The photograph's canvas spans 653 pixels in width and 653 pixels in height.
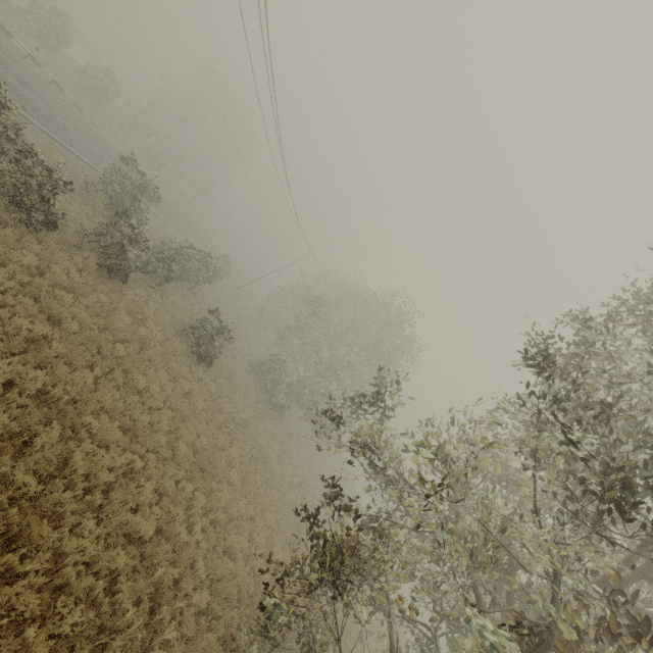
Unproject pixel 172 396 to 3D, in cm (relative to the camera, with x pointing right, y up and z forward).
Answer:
(-658, -300, 1399)

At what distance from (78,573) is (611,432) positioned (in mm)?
10078

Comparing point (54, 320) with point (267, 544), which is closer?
point (54, 320)

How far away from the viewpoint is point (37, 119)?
17297mm

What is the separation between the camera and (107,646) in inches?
265

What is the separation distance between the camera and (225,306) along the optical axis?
32.4 m

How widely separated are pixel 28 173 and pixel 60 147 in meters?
10.3

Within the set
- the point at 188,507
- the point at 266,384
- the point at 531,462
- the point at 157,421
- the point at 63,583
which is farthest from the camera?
the point at 266,384

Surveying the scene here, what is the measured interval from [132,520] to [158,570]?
5.23 ft

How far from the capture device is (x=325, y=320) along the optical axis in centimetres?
3234

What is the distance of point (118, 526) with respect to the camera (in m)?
8.00

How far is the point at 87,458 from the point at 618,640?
1064cm

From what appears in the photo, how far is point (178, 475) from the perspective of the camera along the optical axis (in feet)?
37.0

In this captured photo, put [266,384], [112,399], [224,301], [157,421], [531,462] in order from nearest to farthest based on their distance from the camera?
[531,462]
[112,399]
[157,421]
[266,384]
[224,301]

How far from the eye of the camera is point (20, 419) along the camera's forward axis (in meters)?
7.38

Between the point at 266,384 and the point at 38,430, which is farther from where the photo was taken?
the point at 266,384

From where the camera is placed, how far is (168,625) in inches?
303

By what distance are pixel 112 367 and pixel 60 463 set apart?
14.1ft

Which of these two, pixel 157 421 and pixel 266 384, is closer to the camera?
pixel 157 421

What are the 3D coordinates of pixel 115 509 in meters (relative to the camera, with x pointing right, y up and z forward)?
(-5.33, -4.64, 8.27)

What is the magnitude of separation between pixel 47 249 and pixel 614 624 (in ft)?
55.3

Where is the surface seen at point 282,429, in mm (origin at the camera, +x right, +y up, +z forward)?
(-3509, -8107, 25812)
